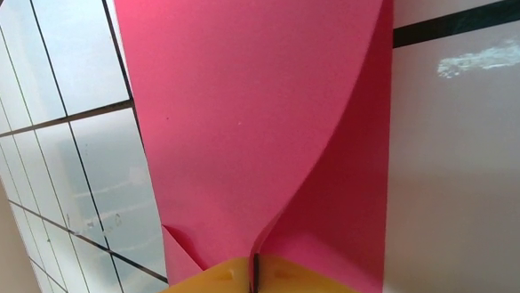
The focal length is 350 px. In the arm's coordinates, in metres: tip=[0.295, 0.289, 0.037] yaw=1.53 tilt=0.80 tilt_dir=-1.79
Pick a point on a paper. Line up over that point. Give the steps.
Paper: at (248, 30)
Spot straight below the gripper: (300, 244)
Error right in the image ≈ -0.017 m
Error up in the image ≈ 0.060 m
Image right, in the arm's axes = (cos(yaw), sin(yaw)) = (cos(1.53), sin(1.53)) = (0.041, 0.999)
Image up, in the arm's axes = (-sin(yaw), cos(yaw)) = (-0.999, 0.041)
Move = error right × image right + error up × image up = -0.017 × (0.041, 0.999) + 0.060 × (-0.999, 0.041) = (-0.061, -0.015) m
Target = tip + move = (0.295, 0.289) + (-0.061, -0.015) = (0.234, 0.274) m
Length of the move = √((-0.061)² + (-0.015)²) = 0.063 m
Lined up before the move (within 0.02 m)? 0.063 ≥ 0.02, so no
